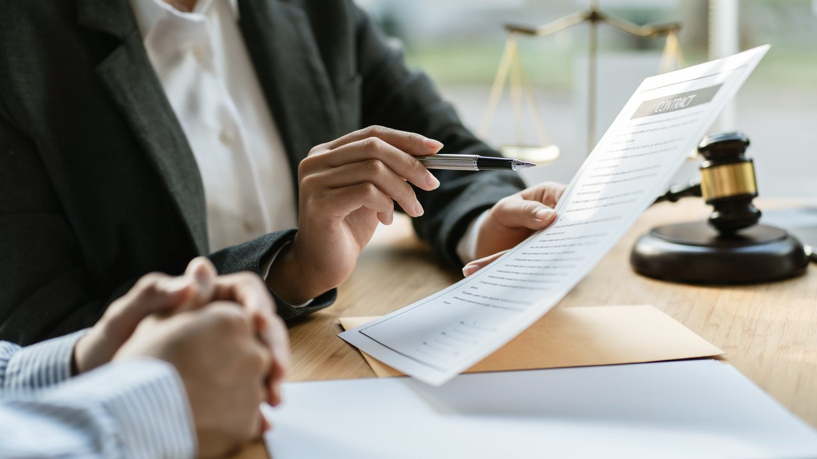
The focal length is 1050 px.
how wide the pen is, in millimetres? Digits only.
11
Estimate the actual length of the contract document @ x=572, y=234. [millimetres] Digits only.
300
